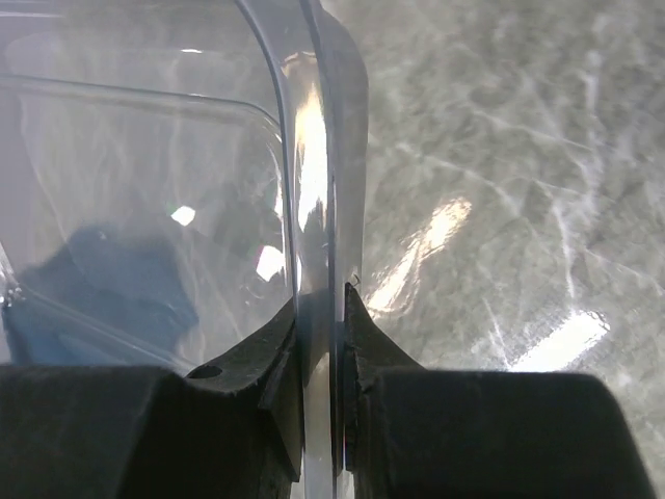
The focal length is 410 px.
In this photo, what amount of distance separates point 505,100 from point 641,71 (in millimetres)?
60

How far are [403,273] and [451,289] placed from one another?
0.034 meters

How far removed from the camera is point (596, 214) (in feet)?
0.684

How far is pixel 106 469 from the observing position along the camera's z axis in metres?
0.029

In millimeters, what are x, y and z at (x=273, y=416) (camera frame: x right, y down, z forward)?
(-11, 29, 69)

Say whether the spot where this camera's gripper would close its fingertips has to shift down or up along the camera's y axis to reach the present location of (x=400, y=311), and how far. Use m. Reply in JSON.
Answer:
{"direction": "down", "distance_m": 0.026}

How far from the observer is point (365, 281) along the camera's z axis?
11.67 inches

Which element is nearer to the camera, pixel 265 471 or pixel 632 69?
pixel 265 471

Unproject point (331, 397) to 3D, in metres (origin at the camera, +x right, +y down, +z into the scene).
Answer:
(-0.003, 0.045, 0.122)

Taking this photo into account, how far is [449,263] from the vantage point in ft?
0.849

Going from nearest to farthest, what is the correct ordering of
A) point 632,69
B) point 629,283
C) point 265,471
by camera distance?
1. point 265,471
2. point 632,69
3. point 629,283

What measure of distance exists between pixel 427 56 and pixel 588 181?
0.112 meters

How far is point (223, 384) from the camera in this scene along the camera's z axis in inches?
2.67

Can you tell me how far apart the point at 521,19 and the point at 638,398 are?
21.0cm

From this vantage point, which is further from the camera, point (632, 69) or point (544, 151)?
point (544, 151)

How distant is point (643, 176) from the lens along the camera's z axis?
194mm

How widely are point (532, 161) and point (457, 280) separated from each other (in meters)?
0.083

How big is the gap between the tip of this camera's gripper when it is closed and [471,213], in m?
0.132

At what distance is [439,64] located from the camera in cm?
23.3

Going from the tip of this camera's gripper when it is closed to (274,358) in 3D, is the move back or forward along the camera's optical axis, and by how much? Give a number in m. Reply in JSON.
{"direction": "back", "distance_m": 0.064}

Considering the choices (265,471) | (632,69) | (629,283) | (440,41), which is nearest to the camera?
(265,471)

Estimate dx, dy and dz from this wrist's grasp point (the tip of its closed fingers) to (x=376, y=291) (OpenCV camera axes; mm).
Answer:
(31, 13, 145)

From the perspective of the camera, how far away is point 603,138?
0.199 meters

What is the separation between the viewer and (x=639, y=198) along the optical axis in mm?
197

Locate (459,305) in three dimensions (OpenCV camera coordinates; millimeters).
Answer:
(76, 37, 261)

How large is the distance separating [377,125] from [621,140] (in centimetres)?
13.3

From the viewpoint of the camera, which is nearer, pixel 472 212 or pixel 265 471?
pixel 265 471
